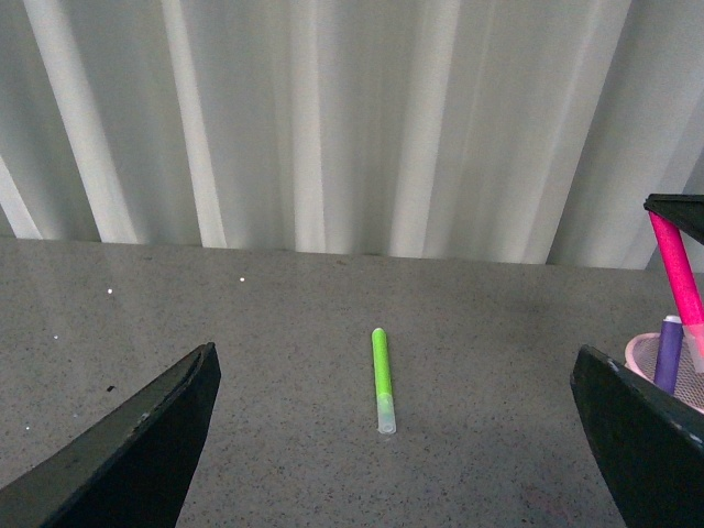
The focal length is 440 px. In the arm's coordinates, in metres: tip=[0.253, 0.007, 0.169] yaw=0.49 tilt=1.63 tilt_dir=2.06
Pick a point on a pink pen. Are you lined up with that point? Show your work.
Pink pen: pixel (675, 261)
Where the gripper would land, going straight down: below the picture
Gap right in the picture ≈ 0.220 m
Gap up in the picture ≈ 0.192 m
Picture right, in the arm's axes = (cos(yaw), sin(yaw)) = (cos(0.49), sin(0.49)) = (0.882, 0.471)
Picture up, in the arm's axes = (-sin(yaw), cos(yaw)) = (-0.471, 0.882)
Move = gap right · picture right + gap up · picture up = 0.220 · (0.882, 0.471) + 0.192 · (-0.471, 0.882) = (0.104, 0.273) m
Goal = tip + move = (0.253, 0.007) + (0.104, 0.273) = (0.357, 0.280) m
Length of the move = √(0.104² + 0.273²) = 0.292 m
Lined up (within 0.02 m)? 0.292 ≥ 0.02, so no
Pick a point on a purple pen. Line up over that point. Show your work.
Purple pen: pixel (671, 332)
Where the gripper would land, going straight down: below the picture
Gap right in the picture ≈ 0.265 m
Gap up in the picture ≈ 0.220 m
Picture right, in the arm's axes = (cos(yaw), sin(yaw)) = (cos(0.49), sin(0.49)) = (0.882, 0.471)
Picture up, in the arm's axes = (-sin(yaw), cos(yaw)) = (-0.471, 0.882)
Move = gap right · picture right + gap up · picture up = 0.265 · (0.882, 0.471) + 0.220 · (-0.471, 0.882) = (0.130, 0.319) m
Goal = tip + move = (0.253, 0.007) + (0.130, 0.319) = (0.383, 0.326) m
Length of the move = √(0.130² + 0.319²) = 0.344 m
Already lined up (within 0.02 m)? 0.344 ≥ 0.02, so no
